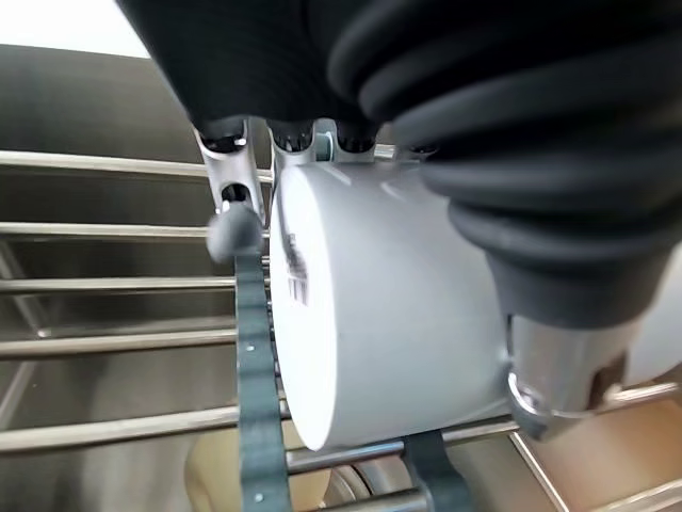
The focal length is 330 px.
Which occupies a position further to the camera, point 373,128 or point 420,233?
point 373,128

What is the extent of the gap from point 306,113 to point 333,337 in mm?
52

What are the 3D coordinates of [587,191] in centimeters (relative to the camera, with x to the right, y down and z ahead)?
(3.2, -1.1, 4.4)

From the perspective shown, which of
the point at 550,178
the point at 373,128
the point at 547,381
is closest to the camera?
the point at 550,178

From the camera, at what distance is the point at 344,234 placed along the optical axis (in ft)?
0.25

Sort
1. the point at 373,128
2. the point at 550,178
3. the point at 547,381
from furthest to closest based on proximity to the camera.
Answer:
1. the point at 373,128
2. the point at 547,381
3. the point at 550,178

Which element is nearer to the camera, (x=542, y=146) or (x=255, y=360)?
(x=542, y=146)

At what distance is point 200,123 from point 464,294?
0.255 feet

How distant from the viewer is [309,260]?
8.4 cm

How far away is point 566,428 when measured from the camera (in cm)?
7.6

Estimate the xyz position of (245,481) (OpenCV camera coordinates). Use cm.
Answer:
(-2.6, 5.1, 8.3)

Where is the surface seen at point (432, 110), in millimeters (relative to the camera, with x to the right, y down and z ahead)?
(14, -27, 55)

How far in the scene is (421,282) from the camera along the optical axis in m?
0.07

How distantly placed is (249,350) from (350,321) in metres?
0.05

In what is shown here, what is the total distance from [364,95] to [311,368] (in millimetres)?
65

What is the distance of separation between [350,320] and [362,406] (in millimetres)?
22

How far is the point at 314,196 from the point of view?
81 mm

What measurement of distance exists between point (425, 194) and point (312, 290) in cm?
3.7

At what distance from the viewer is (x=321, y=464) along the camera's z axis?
0.11m

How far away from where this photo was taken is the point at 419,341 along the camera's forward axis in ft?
0.24

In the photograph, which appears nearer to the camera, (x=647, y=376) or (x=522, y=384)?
(x=522, y=384)

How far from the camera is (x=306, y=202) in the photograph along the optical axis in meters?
0.09

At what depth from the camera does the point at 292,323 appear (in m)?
0.10
